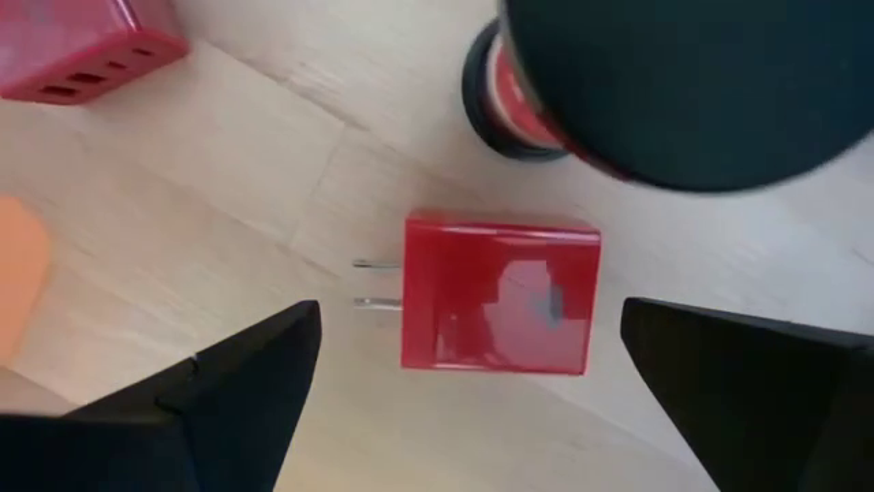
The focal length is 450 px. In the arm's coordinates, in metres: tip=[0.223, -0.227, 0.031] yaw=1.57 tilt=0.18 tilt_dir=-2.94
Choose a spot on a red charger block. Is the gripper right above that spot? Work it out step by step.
Red charger block: at (501, 293)
Where the gripper would land: (473, 297)
Error right in the picture ≈ 0.008 m
Error up in the picture ≈ 0.001 m
Picture right, in the arm's axes = (cos(yaw), sin(yaw)) = (cos(1.57), sin(1.57)) = (0.001, 1.000)
Picture up, in the arm's axes = (-sin(yaw), cos(yaw)) = (-1.000, 0.001)
Move = error right × picture right + error up × picture up = 0.008 × (0.001, 1.000) + 0.001 × (-1.000, 0.001) = (-0.001, 0.008) m
Target = tip + move = (0.223, -0.227) + (-0.001, 0.008) = (0.222, -0.219) m
Length of the move = √((-0.001)² + 0.008²) = 0.008 m
Lined up (within 0.02 m)? 0.008 < 0.02, so yes
